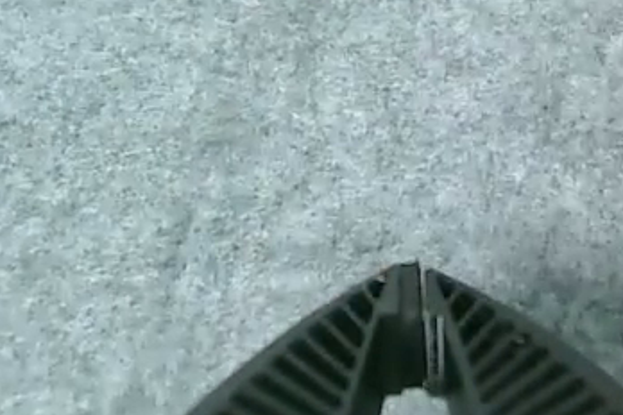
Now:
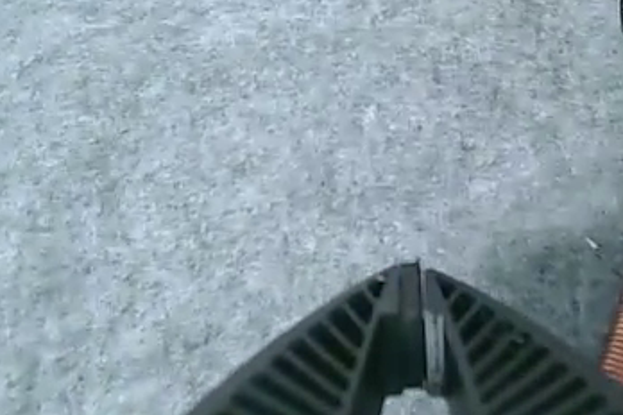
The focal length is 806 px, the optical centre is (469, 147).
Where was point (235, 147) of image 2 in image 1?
[456, 39]
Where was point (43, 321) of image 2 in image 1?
[211, 172]
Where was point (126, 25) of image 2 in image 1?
out of view
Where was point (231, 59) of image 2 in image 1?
out of view
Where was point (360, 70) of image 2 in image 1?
out of view
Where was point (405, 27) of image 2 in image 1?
out of view
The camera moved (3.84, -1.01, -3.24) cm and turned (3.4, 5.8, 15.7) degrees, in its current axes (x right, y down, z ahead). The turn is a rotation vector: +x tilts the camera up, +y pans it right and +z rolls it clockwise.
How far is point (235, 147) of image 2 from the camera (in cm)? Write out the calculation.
In image 1: (456, 39)
Lens distortion: small
Without the rotation = (456, 39) rotated by (-3.4, -5.8, -15.7) degrees = (353, 105)
Parallax in x = 353 - 235 = 118 px
Pixels from centre = 353 - 469 = -116 px
Depth = (focal length * move right - pixels from centre * move ahead) / parallax = (806 * 3.84 - (-116) * (-3.24)) / 118 = (3095.04 - 375.84) / 118 = 2719.2 / 118 = 23.0 cm
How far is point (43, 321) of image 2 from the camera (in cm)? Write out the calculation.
In image 1: (211, 172)
Lens distortion: small
Without the rotation = (211, 172) rotated by (-3.4, -5.8, -15.7) degrees = (141, 305)
Parallax in x = 141 - 43 = 98 px
Pixels from centre = 141 - 469 = -328 px
Depth = (focal length * move right - pixels from centre * move ahead) / parallax = (806 * 3.84 - (-328) * (-3.24)) / 98 = (3095.04 - 1062.72) / 98 = 2032.32 / 98 = 20.7 cm
